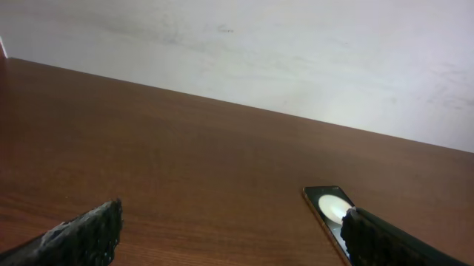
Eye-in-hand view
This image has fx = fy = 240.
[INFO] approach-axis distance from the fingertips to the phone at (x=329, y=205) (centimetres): 20.1
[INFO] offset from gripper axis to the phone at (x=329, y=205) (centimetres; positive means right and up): 13.7, -18.0
